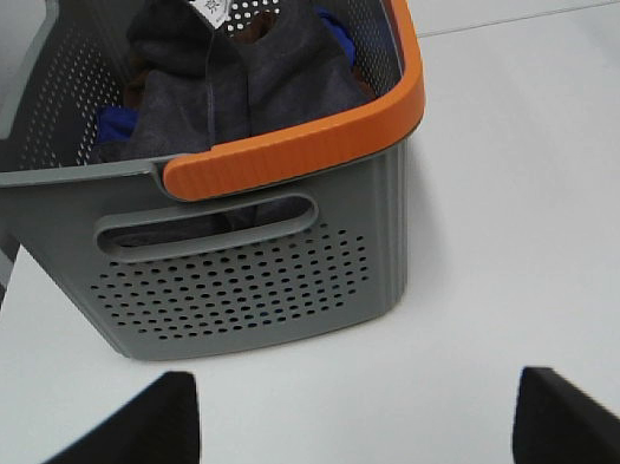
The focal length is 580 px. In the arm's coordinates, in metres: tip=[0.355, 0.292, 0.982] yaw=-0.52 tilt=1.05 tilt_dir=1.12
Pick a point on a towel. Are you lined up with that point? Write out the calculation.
Towel: at (215, 83)
Spot straight below the gripper: below the picture
Gap right in the picture: about -0.133 m
Gap up in the picture: about 0.375 m
Picture right, in the arm's axes = (cos(yaw), sin(yaw)) = (cos(-0.52), sin(-0.52)) = (0.868, -0.497)
Picture up, in the arm's axes = (-sin(yaw), cos(yaw)) = (0.497, 0.868)
Move = gap right * picture right + gap up * picture up = -0.133 * (0.868, -0.497) + 0.375 * (0.497, 0.868) = (0.071, 0.392) m
New position = tip + move = (0.355, 0.292) + (0.071, 0.392) = (0.426, 0.684) m
Length of the move = sqrt(0.071^2 + 0.392^2) = 0.398 m
Lined up (within 0.02 m)? 0.398 >= 0.02, so no
